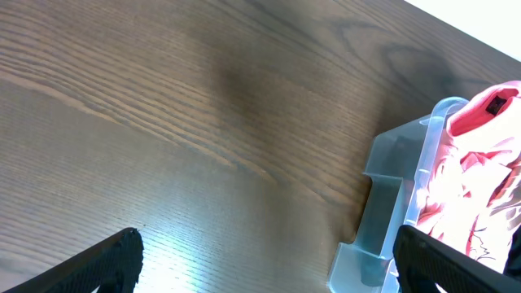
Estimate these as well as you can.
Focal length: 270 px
Which way is the container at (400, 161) from the gripper, left or right?

Pretty sure it's right.

Sideways adjustment for the pink garment at (467, 191)?

Around 20.2 centimetres to the right.

Is the container still farther away than 33 centimetres along the line the tool tip is pointing? Write 1 for yes and 0 for no.

0

